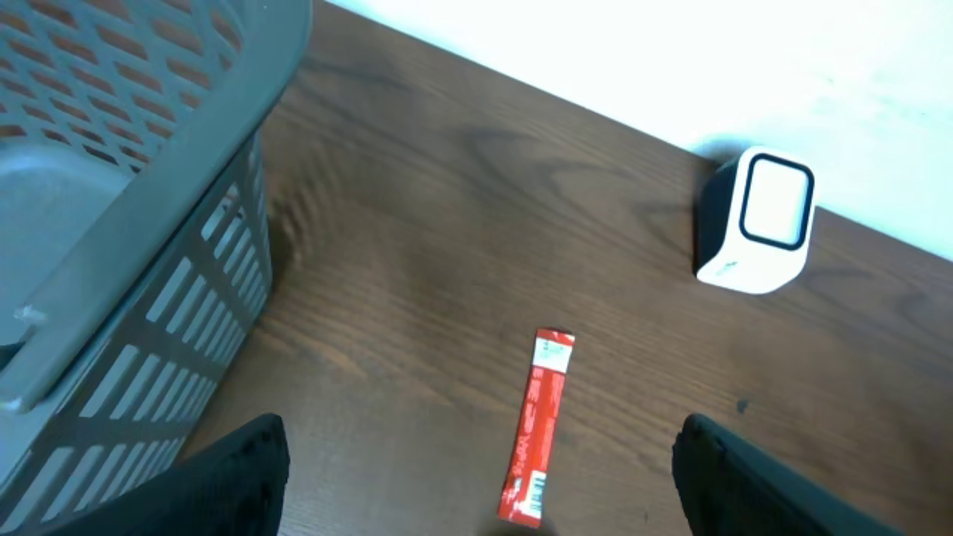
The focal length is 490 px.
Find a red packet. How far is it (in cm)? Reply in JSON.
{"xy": [521, 501], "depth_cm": 37.9}
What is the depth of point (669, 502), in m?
0.41
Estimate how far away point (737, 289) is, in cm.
49.9
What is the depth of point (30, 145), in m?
0.35
